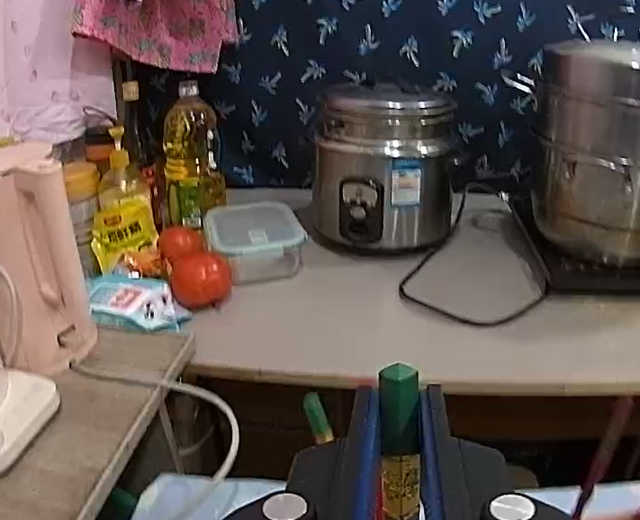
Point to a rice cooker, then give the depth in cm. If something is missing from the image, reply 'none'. [385, 175], 84.0 centimeters
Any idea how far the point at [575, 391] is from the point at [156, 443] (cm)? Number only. 54.0
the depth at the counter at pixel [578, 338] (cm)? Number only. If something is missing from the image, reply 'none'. 67.2
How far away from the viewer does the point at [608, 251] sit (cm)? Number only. 74.9
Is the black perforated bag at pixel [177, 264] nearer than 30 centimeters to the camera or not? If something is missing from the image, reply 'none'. none
